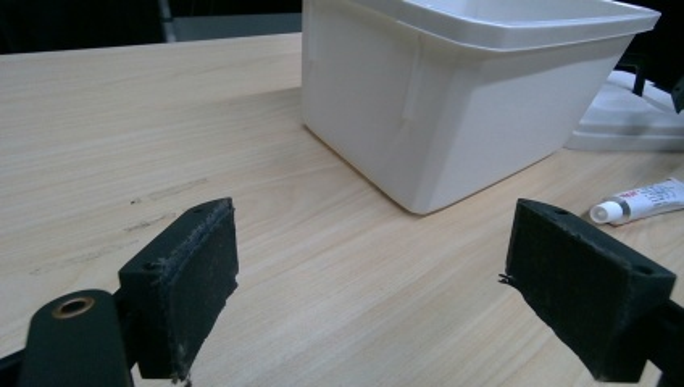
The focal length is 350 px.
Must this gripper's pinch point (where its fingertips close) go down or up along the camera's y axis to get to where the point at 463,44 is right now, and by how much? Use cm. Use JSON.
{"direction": "up", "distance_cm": 8.2}

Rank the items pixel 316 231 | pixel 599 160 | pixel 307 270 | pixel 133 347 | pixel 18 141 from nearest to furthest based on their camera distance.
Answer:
pixel 133 347 < pixel 307 270 < pixel 316 231 < pixel 18 141 < pixel 599 160

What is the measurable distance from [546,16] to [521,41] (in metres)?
0.20

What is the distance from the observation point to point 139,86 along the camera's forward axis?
36.6cm

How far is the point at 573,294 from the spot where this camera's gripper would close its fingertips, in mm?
58

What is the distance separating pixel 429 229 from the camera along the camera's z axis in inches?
9.70

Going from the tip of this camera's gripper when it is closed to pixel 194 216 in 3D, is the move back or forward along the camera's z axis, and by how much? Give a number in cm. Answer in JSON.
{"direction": "back", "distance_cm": 2.9}

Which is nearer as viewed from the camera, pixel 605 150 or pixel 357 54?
pixel 357 54

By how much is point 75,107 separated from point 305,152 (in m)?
0.22

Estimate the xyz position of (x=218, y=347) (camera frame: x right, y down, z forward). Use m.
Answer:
(-0.060, 0.075, 0.169)

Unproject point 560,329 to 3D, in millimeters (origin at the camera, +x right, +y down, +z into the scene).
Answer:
(50, 31, 79)

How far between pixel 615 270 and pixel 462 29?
0.469 feet

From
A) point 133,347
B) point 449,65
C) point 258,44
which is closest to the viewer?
point 133,347

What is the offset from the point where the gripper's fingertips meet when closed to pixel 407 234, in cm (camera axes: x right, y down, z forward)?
(3.5, 2.1, 12.7)

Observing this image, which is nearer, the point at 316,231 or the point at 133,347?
the point at 133,347

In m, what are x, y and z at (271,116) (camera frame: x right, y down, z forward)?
(-0.069, -0.076, 0.345)

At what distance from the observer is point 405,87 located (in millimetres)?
216

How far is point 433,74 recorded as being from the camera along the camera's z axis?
7.74 inches

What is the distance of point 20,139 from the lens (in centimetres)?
27.6

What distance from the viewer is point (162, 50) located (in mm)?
448

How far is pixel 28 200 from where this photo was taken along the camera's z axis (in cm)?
22.8

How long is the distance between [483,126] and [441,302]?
0.11 meters

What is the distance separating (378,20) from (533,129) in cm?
15.1

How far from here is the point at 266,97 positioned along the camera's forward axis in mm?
376

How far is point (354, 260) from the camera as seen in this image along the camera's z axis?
21.8cm

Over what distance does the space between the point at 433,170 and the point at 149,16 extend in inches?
60.29
